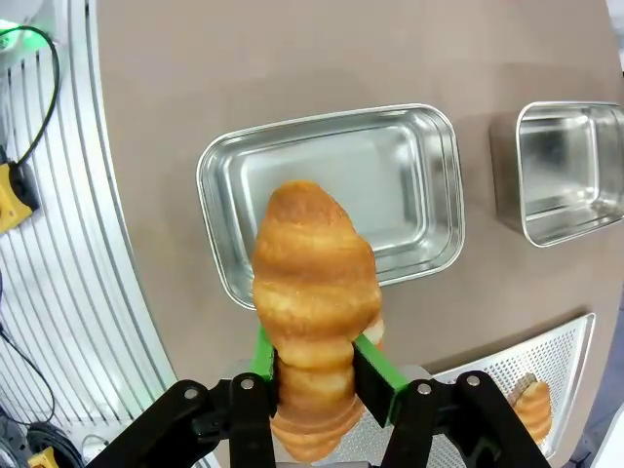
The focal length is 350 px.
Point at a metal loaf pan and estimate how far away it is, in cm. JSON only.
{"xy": [386, 161], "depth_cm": 28.6}
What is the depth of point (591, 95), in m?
0.295
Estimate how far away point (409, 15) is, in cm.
25.9
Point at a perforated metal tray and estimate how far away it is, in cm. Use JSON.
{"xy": [556, 355], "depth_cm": 37.7}
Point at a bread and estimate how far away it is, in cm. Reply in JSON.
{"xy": [317, 294], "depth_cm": 11.3}
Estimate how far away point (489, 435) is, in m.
0.080
